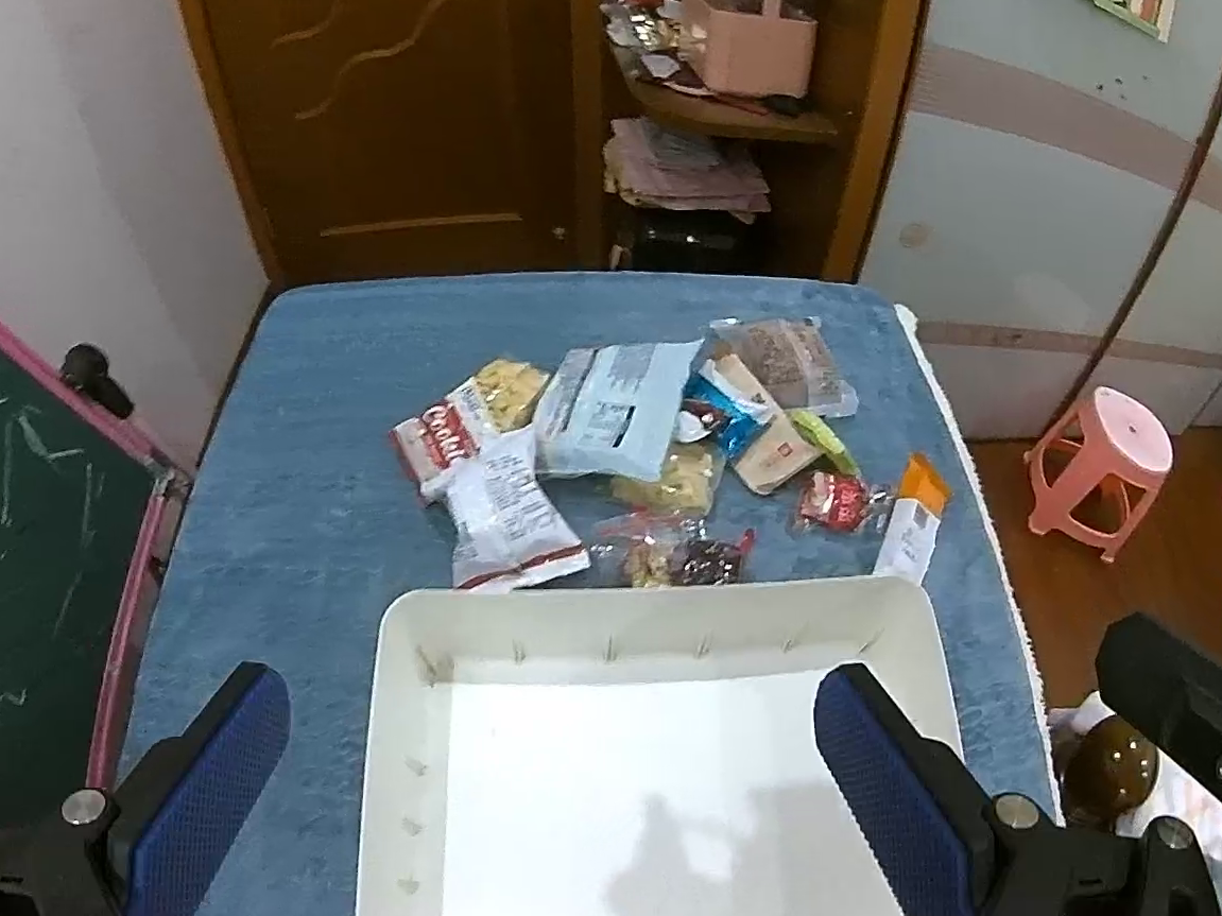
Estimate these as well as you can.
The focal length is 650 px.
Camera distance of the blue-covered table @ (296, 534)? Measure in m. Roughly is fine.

0.48 m

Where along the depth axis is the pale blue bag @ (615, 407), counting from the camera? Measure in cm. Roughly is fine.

47 cm

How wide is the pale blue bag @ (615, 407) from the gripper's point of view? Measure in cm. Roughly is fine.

11 cm

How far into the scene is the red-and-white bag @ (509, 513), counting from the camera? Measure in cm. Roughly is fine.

42 cm

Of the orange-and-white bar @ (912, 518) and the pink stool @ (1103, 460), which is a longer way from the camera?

the pink stool

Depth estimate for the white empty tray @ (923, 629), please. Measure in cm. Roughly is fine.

33 cm

